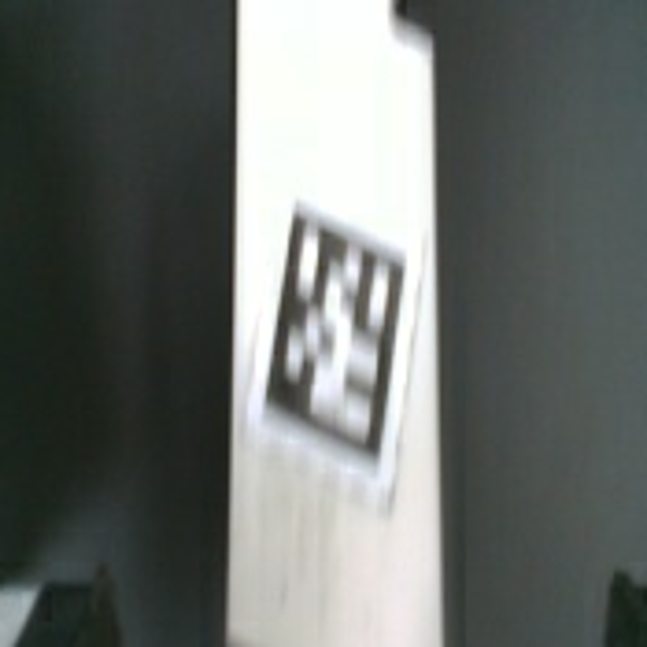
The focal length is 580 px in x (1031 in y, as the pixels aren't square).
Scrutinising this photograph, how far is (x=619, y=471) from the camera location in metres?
0.133

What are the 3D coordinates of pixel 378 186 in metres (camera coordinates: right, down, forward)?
(0.009, -0.013, 0.098)

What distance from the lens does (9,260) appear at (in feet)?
0.416

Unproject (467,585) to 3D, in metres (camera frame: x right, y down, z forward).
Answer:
(0.031, 0.032, 0.127)

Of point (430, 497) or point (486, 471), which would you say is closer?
point (430, 497)

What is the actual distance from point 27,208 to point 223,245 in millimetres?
43

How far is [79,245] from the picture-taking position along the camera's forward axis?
0.128 meters

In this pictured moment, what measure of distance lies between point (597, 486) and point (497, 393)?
2.5 cm

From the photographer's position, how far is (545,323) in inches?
5.32

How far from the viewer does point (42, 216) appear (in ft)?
0.421

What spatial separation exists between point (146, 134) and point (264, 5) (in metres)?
0.045

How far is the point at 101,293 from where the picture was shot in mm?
128

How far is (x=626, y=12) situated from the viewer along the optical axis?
14.4 centimetres

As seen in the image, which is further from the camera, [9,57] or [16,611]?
[9,57]

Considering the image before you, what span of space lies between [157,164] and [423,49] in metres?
0.063

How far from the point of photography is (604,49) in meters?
0.143

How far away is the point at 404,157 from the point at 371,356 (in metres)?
0.020

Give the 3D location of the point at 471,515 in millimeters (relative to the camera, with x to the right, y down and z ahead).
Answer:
(33, 24, 129)

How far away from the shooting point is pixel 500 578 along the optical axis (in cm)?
12.8

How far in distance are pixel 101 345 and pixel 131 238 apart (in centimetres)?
1.5

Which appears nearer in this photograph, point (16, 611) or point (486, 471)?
point (16, 611)
